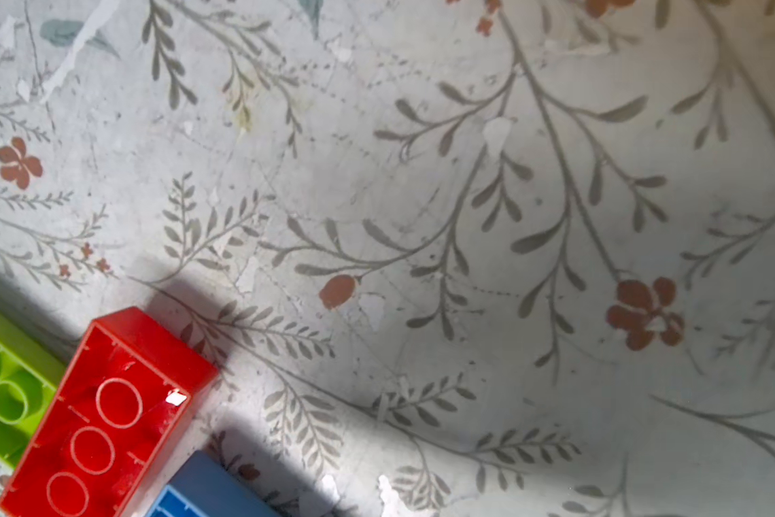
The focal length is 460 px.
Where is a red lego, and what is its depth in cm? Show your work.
Position in the image: (121, 410)
Edge pixels: (51, 403), (150, 466)
Span in pixels = √((150 − 51)² + (466 − 403)²) = 117 px
Real span ≈ 3.1 cm
Distance from the camera = focal length × real span ÷ span in pixels = 460 × 3.1 ÷ 117 = 12.2 cm
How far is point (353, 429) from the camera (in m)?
0.14
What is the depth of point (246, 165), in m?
0.13
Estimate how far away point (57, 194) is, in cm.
13.7
